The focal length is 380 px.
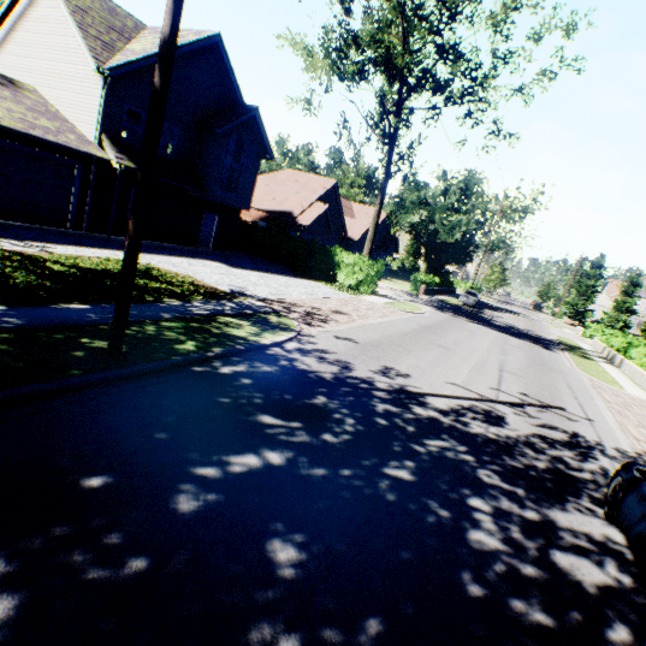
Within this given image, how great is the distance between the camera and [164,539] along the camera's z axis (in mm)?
3701

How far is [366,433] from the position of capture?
6.76m

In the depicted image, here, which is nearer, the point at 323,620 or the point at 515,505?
the point at 323,620

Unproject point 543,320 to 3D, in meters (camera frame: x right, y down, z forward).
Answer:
(32.01, -0.35, 54.24)

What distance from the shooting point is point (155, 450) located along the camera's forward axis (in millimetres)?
4906

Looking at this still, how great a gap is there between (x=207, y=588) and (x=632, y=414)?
51.8 feet

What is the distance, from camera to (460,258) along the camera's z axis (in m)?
45.2

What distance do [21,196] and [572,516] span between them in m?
20.7

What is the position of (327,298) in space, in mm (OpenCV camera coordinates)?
(279, -1221, 19523)

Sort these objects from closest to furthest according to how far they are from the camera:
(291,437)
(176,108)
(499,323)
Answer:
(291,437)
(176,108)
(499,323)

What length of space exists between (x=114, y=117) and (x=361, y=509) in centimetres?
2011

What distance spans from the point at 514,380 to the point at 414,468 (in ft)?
30.5

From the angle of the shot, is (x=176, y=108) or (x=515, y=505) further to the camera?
(x=176, y=108)

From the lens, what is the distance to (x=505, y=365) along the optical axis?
625 inches

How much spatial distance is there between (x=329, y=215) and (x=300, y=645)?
32741mm

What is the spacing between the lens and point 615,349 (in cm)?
2894

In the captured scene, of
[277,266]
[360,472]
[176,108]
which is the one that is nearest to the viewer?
[360,472]

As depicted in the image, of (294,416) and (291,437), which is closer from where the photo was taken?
(291,437)

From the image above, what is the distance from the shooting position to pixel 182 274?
15415 millimetres

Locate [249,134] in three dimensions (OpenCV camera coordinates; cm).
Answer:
(-437, -1138, 2340)

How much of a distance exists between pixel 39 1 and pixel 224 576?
2620 centimetres

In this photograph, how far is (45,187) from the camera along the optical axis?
1668 cm

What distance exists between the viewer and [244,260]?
25048 millimetres
